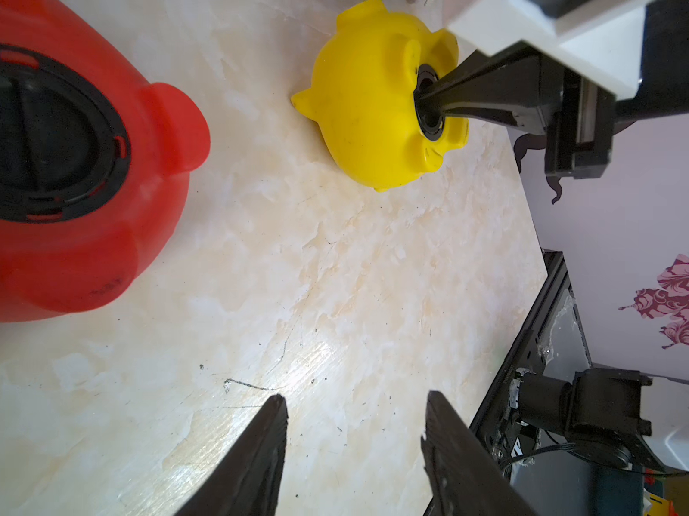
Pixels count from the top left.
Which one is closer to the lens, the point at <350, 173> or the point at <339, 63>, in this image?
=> The nearer one is the point at <339, 63>.
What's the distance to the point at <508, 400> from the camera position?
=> I'd say 0.391 meters.
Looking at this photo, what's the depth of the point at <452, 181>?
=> 0.371 meters, roughly.
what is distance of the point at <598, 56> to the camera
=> The point at <598, 56> sits about 0.099 meters away.
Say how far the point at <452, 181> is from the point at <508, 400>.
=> roughly 0.289 meters
